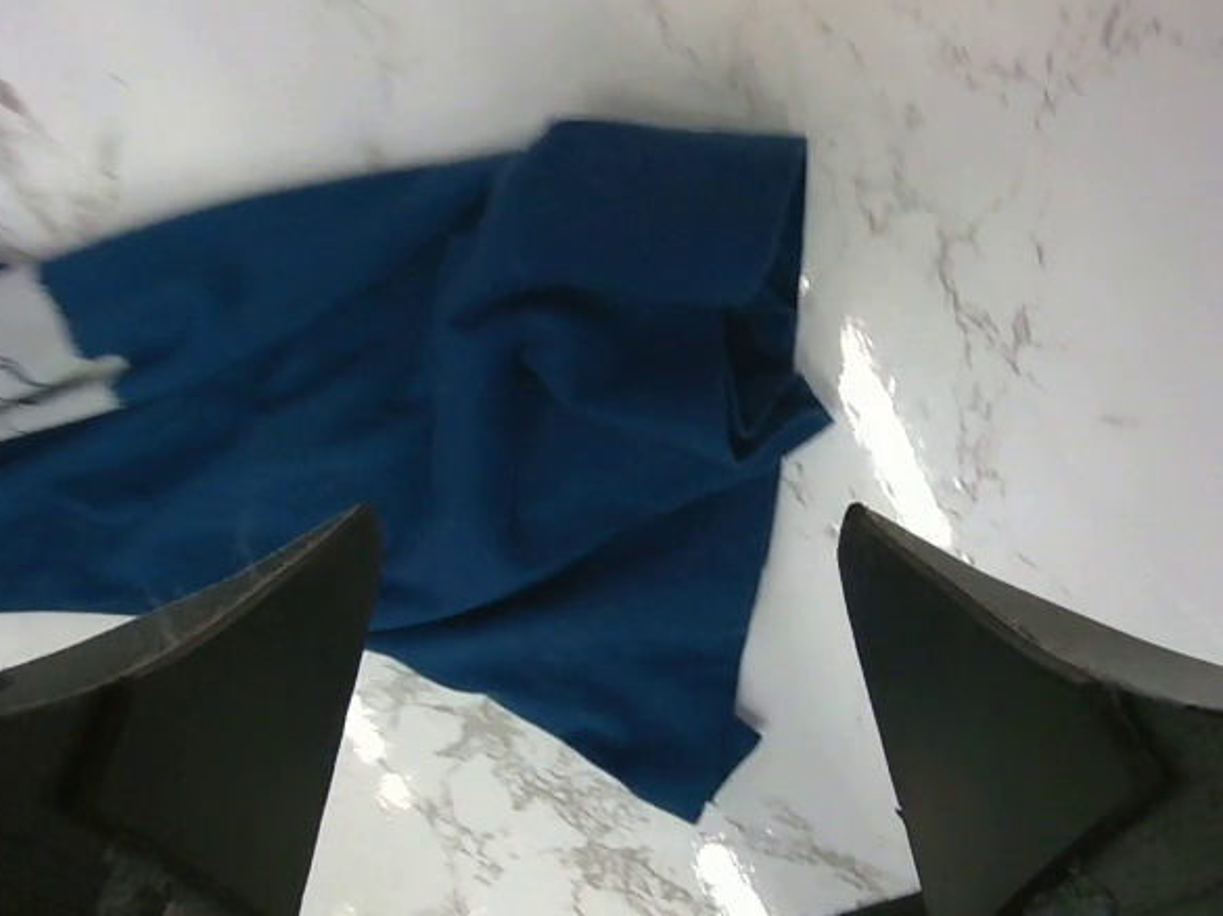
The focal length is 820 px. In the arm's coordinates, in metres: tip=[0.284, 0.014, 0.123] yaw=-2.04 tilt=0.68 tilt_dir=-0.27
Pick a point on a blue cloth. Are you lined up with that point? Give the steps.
Blue cloth: at (525, 352)
Going straight down, the gripper lands at: (655, 433)
Gap right in the picture: about -0.036 m
Gap up in the picture: about 0.023 m
Picture right, in the arm's axes = (cos(yaw), sin(yaw)) = (cos(-2.04), sin(-2.04)) = (-0.452, -0.892)
Picture up, in the arm's axes = (-sin(yaw), cos(yaw)) = (0.892, -0.452)
Move = gap right * picture right + gap up * picture up = -0.036 * (-0.452, -0.892) + 0.023 * (0.892, -0.452) = (0.037, 0.022) m
New position = tip + move = (0.284, 0.014) + (0.037, 0.022) = (0.321, 0.036) m
Length of the move = sqrt(0.037^2 + 0.022^2) = 0.043 m
Lined up (within 0.02 m)? 0.043 >= 0.02, so no
